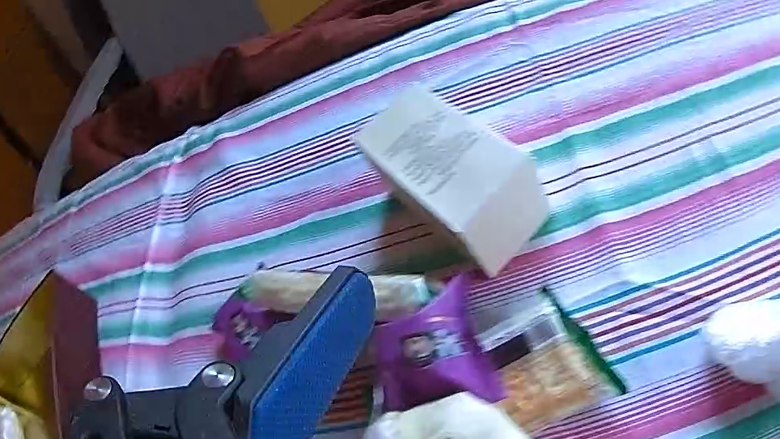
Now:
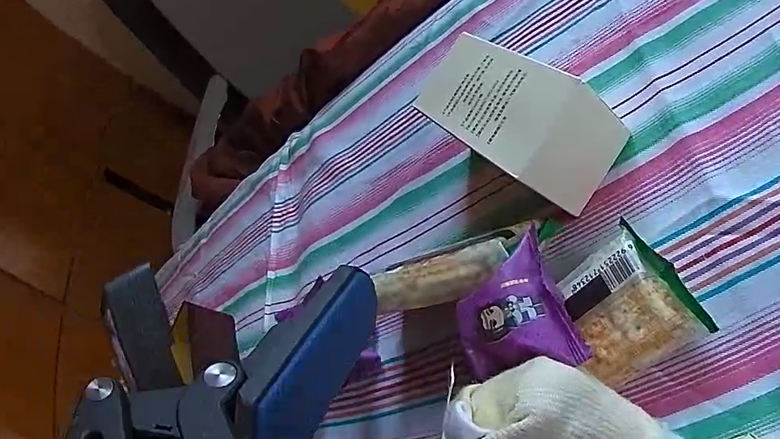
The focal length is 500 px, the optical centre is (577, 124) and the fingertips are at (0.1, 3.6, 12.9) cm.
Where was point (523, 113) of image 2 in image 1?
[472, 172]
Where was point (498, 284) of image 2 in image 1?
[424, 318]
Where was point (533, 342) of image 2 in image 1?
[456, 376]
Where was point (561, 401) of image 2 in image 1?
[482, 431]
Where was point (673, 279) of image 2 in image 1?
[589, 345]
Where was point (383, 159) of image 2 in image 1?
[294, 180]
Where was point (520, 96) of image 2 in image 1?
[471, 156]
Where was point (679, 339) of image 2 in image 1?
[592, 398]
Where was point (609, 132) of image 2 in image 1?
[537, 206]
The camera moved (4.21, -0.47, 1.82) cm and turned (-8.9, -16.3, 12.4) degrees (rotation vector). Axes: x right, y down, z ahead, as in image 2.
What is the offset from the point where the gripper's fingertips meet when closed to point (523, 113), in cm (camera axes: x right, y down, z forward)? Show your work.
Match in image 1: (472, 172)
Lens distortion: small
Corrected for the turn = (472, 172) rotated by (8.9, 16.3, -12.4) degrees = (619, 100)
Parallax in x = 619 - 523 = 96 px
Pixels from centre = 619 - 577 = 42 px
Depth = (focal length · move right - pixels from centre · move ahead) / parallax = (500 · 4.21 - 42 · 1.82) / 96 = (2105 - 76.44) / 96 = 2028.56 / 96 = 21.1 cm
Right of the camera = (x - centre x) · depth / focal length = (523 - 577) · 21.1 / 500 = -2.3 cm
Down from the camera = (y - centre y) · depth / focal length = (113 - 124) · 21.1 / 500 = -0.5 cm
Offset = (right, down, depth) - fingertips = (-2.3, -0.5, 21.1) - (0.1, 3.6, 12.9) = (-2.4, -4.1, 8.2) cm
Between the fingers? no
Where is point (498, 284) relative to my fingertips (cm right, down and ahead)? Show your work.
Match in image 1: (424, 318)
Lens distortion: large, but it mostly cancels out here
Corrected for the turn = (424, 318) rotated by (8.9, 16.3, -12.4) degrees = (607, 239)
Parallax in x = 607 - 498 = 109 px
Pixels from centre = 607 - 577 = 30 px
Depth = (focal length · move right - pixels from centre · move ahead) / parallax = (500 · 4.21 - 30 · 1.82) / 109 = (2105 - 54.6) / 109 = 2050.4 / 109 = 18.8 cm
Right of the camera ≈ -3.1 cm
Down from the camera ≈ 6.3 cm
Offset = (right, down, depth) - fingertips = (-3.1, 6.3, 18.8) - (0.1, 3.6, 12.9) = (-3.2, 2.7, 5.9) cm
Between the fingers? no
